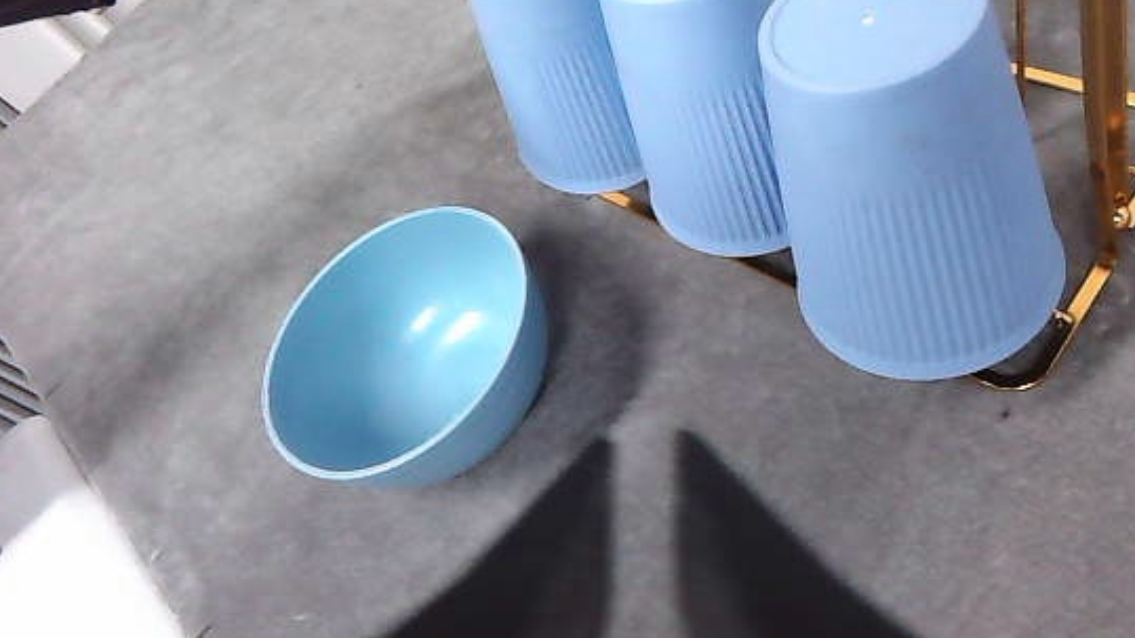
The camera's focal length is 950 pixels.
The real-world width of the bowl at column 403, row 348 is close to 11.7 centimetres.
